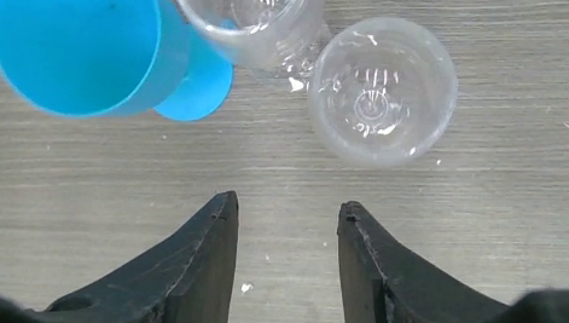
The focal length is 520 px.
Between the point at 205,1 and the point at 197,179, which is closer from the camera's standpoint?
the point at 205,1

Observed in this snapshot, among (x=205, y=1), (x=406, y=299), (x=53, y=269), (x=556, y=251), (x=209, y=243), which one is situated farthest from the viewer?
(x=53, y=269)

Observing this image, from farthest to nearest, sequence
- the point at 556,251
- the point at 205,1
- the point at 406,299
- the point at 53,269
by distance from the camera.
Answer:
the point at 53,269 → the point at 556,251 → the point at 205,1 → the point at 406,299

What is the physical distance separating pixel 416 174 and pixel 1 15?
0.280m

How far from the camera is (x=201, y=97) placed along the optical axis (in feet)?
1.309

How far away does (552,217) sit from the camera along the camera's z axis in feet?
1.218

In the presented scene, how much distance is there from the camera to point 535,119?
372 millimetres

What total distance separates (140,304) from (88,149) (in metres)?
0.368

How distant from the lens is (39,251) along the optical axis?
0.422 meters

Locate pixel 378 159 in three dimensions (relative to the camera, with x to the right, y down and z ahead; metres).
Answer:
(0.069, -0.002, 0.381)

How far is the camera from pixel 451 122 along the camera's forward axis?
0.379 metres

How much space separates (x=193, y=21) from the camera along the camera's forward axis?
8.73 inches

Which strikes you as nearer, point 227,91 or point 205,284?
point 205,284

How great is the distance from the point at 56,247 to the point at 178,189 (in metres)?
0.111

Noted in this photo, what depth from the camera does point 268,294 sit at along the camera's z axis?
1.309ft

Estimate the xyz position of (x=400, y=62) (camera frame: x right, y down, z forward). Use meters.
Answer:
(0.083, -0.071, 0.371)

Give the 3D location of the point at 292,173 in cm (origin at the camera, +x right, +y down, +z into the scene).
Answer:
(0.7, 0.9, 39.5)

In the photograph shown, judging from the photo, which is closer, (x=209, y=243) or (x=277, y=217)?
(x=209, y=243)

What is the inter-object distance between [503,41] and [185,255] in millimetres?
344

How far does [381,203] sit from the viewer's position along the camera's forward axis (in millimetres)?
387

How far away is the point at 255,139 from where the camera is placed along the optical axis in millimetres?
398

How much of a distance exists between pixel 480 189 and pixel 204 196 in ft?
0.674

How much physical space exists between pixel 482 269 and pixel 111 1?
1.010 ft
